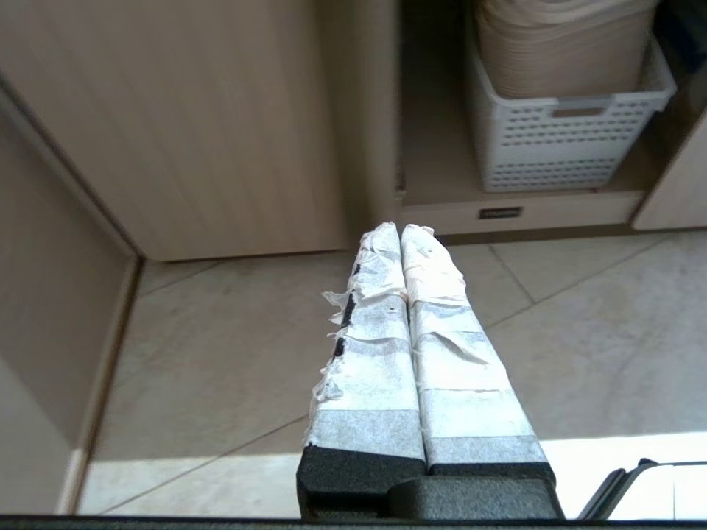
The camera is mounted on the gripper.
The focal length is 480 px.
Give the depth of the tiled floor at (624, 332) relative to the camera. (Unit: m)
Approx. 0.753 m
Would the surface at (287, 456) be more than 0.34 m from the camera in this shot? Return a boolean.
True
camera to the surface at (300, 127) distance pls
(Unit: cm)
Approx. 61.7 cm
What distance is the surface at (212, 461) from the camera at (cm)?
Approx. 69.0 cm
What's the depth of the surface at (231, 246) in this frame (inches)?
Approx. 32.8 in
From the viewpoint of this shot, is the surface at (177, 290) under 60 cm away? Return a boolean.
False
